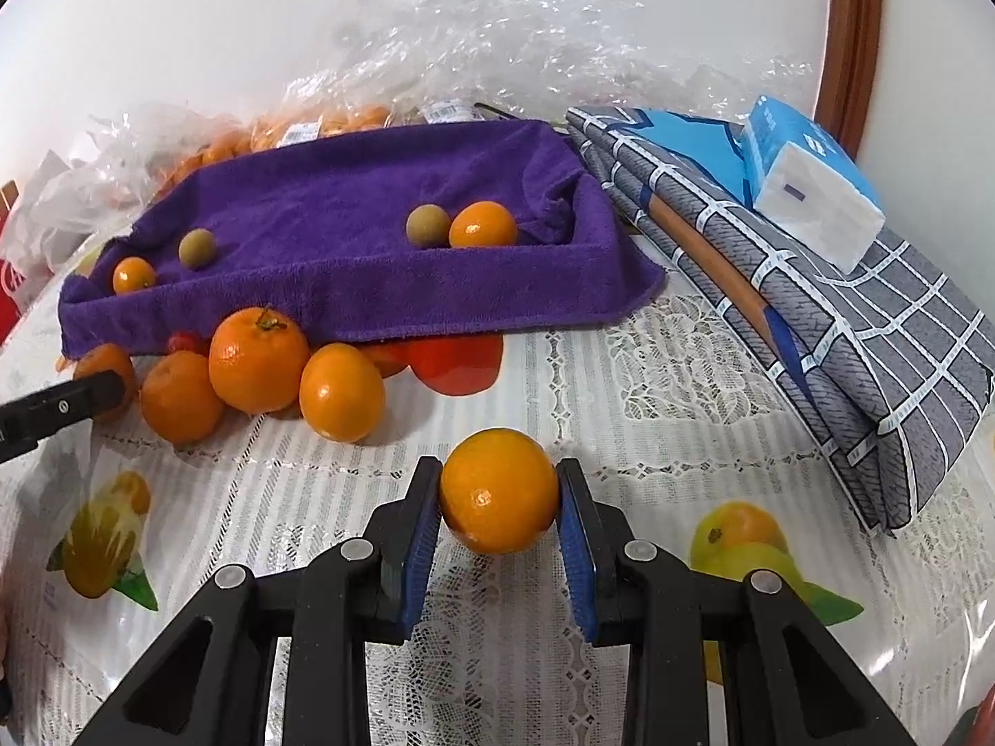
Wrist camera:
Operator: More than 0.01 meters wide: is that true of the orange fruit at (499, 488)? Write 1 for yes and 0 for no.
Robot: 1
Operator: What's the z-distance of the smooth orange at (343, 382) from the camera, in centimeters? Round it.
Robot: The camera is 14 centimeters from the smooth orange at (343, 382).
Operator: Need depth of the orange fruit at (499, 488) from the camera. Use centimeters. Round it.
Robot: 10 centimeters from the camera.
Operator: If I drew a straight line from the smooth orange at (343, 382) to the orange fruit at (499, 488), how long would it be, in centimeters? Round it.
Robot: ~7 centimeters
